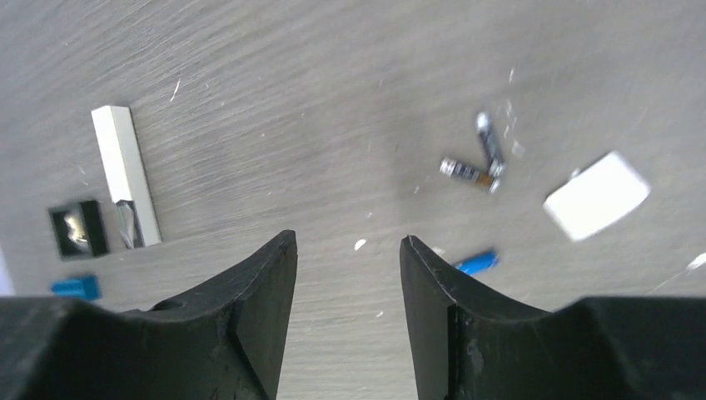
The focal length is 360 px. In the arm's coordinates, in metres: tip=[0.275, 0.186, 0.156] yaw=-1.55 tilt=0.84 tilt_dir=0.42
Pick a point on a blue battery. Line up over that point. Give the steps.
Blue battery: at (484, 260)
Going straight down, the gripper lands at: (424, 202)
Error right in the picture ≈ 0.046 m
Error up in the picture ≈ -0.040 m
Picture right, in the arm's axes = (cos(yaw), sin(yaw)) = (cos(-1.55), sin(-1.55)) = (0.021, -1.000)
Picture up, in the arm's axes = (-sin(yaw), cos(yaw)) = (1.000, 0.021)
Move = error right × picture right + error up × picture up = 0.046 × (0.021, -1.000) + (-0.040) × (1.000, 0.021) = (-0.039, -0.047) m
Goal = tip + move = (0.275, 0.186) + (-0.039, -0.047) = (0.236, 0.139) m
Distance to move = √((-0.039)² + (-0.047)²) = 0.061 m
Already lined up (within 0.02 m)? 0.061 ≥ 0.02, so no
